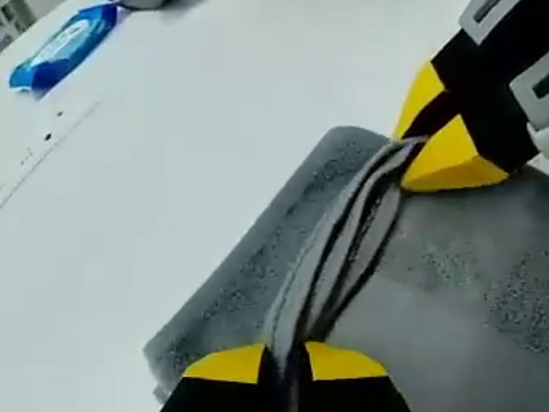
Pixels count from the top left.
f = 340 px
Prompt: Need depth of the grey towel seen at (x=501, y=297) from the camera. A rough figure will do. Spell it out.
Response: Eleven centimetres.

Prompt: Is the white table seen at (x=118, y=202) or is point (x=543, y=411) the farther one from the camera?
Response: The white table seen at (x=118, y=202).

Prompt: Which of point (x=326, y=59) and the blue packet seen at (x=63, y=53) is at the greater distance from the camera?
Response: The blue packet seen at (x=63, y=53).

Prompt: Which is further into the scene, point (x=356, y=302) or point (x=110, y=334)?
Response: Point (x=110, y=334).

